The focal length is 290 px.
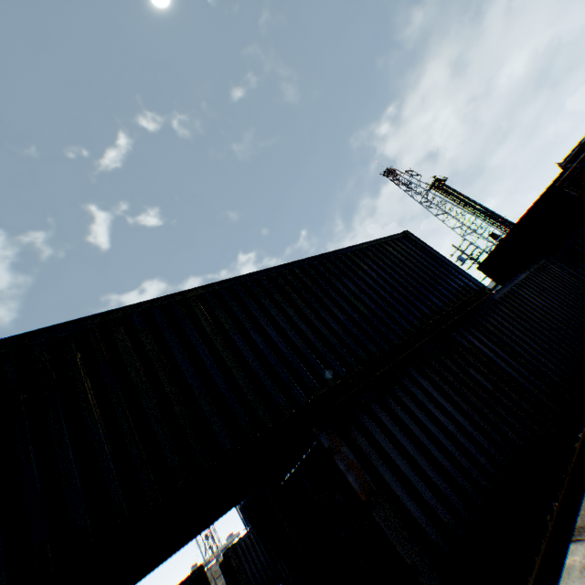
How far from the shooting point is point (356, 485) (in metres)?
3.61

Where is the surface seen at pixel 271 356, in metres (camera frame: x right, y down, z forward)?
(-0.34, 1.02, 4.64)

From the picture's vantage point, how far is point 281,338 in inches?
195

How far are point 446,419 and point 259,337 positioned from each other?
130 inches

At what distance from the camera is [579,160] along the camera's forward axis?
5.55 m

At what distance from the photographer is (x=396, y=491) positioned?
147 inches

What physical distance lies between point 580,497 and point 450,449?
199 cm

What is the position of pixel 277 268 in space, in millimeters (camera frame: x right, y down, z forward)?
(-323, -520, 6273)

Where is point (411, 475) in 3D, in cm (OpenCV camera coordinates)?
(160, 246, 393)

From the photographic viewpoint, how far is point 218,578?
3669 centimetres

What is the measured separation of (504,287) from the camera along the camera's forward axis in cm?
843

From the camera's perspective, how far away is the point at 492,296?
310 inches

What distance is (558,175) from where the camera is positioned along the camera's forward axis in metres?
17.3

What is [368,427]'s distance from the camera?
14.0ft
